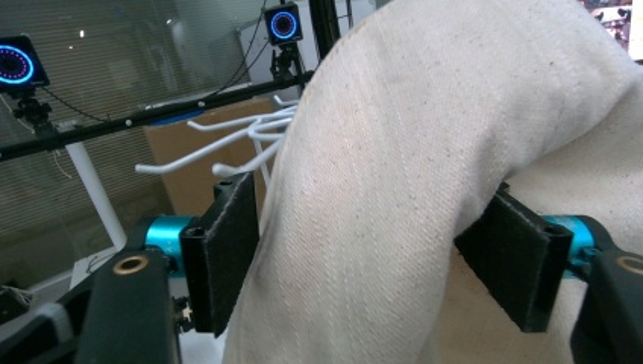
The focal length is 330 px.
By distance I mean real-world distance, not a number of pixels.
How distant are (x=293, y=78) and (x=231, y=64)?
155.5 cm

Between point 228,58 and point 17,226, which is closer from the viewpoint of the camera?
point 17,226

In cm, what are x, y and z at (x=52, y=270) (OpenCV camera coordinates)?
(-181.7, 60.3, 220.8)

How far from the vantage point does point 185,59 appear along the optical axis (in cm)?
256.3

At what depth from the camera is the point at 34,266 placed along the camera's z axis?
2.155 metres

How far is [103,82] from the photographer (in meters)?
2.316

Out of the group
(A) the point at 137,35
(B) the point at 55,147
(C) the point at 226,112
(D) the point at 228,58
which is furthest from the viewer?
(D) the point at 228,58

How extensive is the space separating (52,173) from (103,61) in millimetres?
838

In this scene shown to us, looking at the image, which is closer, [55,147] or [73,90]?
[55,147]

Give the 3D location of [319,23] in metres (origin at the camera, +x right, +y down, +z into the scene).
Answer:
(-0.009, -0.661, 1.374)

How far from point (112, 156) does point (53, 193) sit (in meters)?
0.438

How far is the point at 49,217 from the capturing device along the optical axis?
215.3cm

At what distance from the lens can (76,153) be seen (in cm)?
181.5

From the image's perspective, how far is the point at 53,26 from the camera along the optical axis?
2116 millimetres

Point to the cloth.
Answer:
(425, 167)

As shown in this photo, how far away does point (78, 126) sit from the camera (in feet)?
3.183

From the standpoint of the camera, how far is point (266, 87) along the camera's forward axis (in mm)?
1351

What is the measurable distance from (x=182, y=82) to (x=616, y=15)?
2.611 meters
